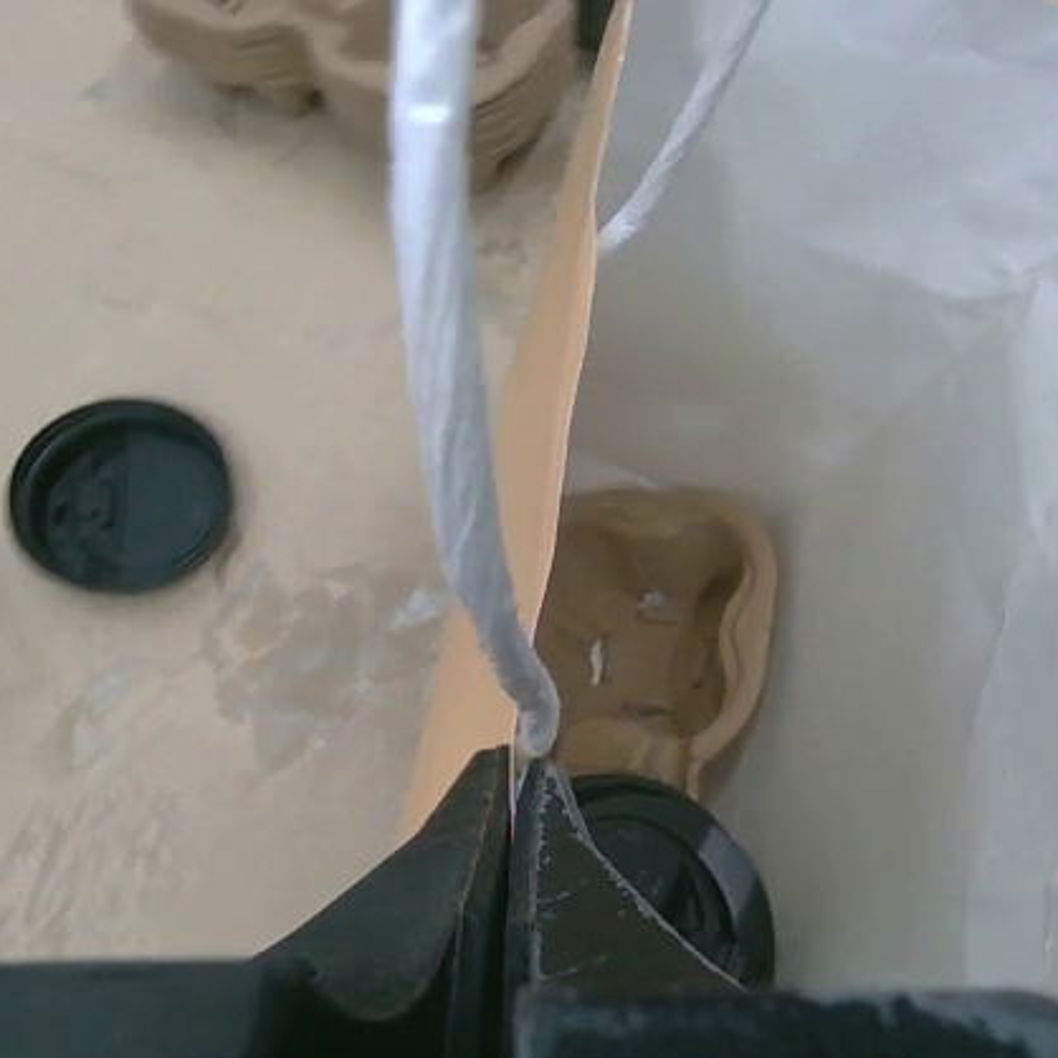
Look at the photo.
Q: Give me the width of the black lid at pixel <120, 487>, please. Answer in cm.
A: 9.1cm
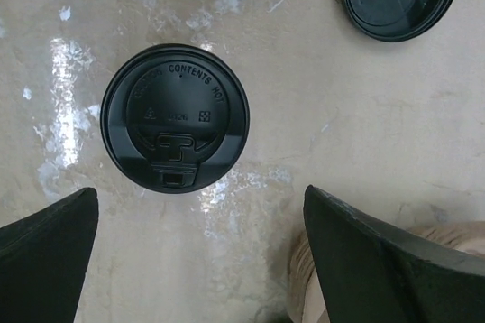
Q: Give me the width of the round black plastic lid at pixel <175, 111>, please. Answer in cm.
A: 8.7cm
